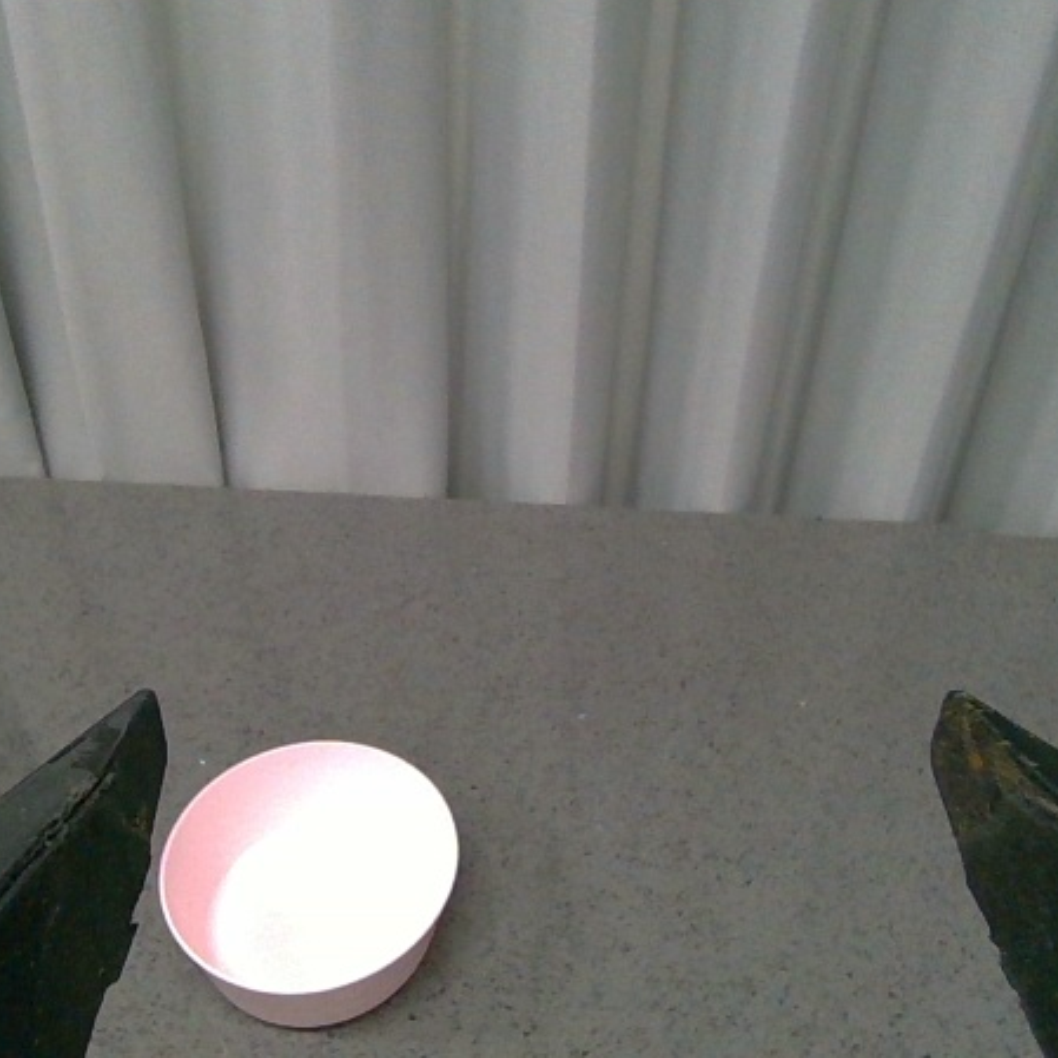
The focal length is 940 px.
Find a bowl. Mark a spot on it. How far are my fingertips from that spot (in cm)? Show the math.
Where the fingertips would meet: pixel (527, 714), depth ≈ 10.0 cm
Bowl: pixel (307, 868), depth ≈ 43.6 cm
Ahead = object depth - fingertip depth = 43.6 - 10.0 = 33.6 cm
Right of the fingertips ≈ -7.6 cm
Down from the fingertips ≈ 14.7 cm
Straight-line distance = √(ahead² + right² + down²) = √(33.6² + (-7.6)² + 14.7²) = 37.5 cm
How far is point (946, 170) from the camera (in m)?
0.60
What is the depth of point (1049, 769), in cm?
8.4
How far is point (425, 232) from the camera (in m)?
0.63
